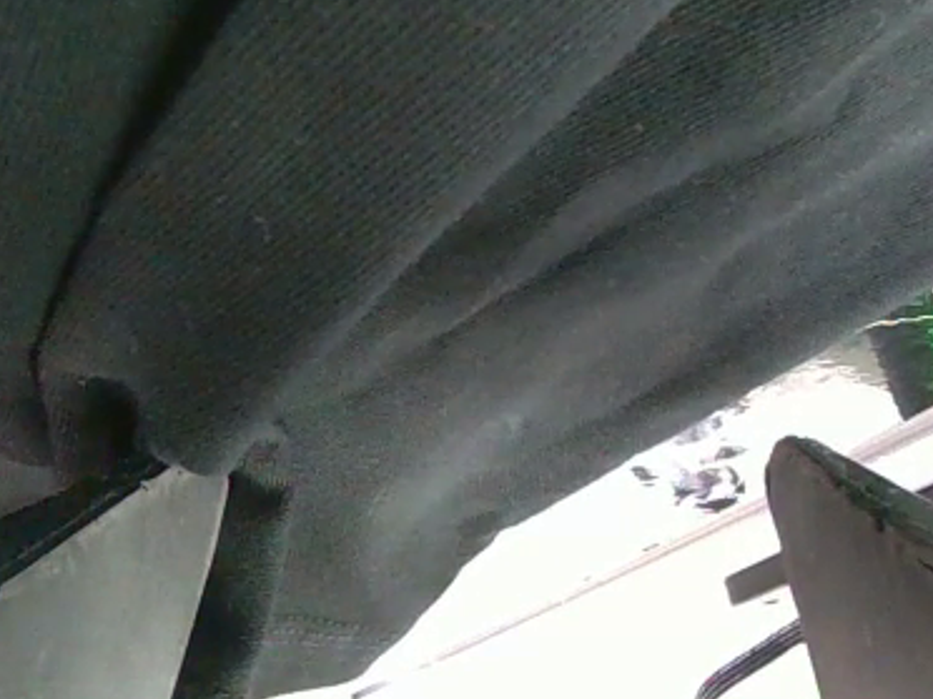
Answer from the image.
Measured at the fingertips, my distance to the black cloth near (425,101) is 0.070 meters.
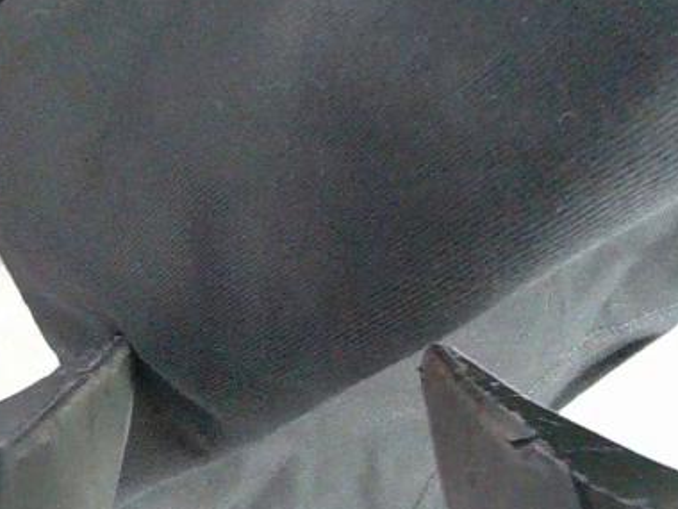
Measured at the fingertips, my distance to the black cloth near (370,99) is 0.065 meters.
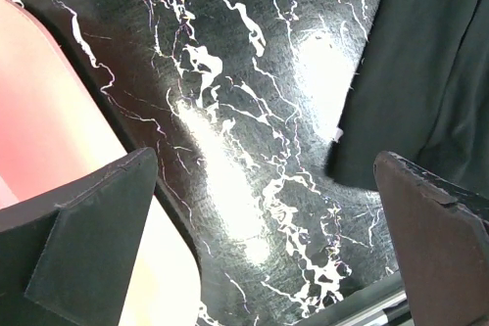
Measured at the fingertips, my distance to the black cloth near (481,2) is 0.335 meters.
